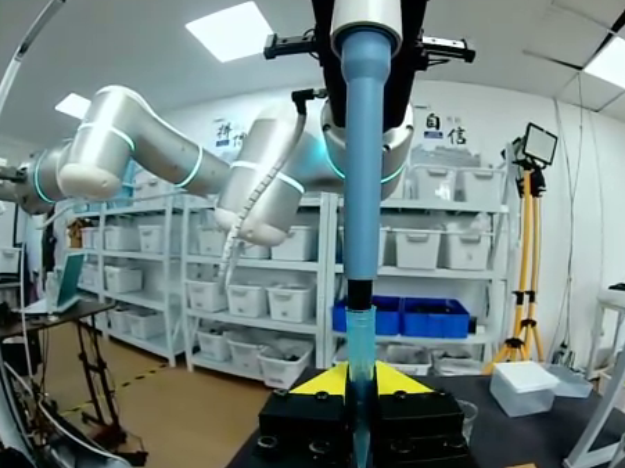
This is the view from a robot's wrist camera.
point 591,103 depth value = 5.4 feet.
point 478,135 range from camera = 6.9 feet.
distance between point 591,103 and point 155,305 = 14.8 feet.
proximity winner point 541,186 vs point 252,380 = Point 541,186.
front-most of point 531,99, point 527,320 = Point 527,320.
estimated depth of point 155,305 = 7.4 feet.
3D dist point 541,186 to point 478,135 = 2.7 feet.
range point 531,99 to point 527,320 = 6.7 feet.
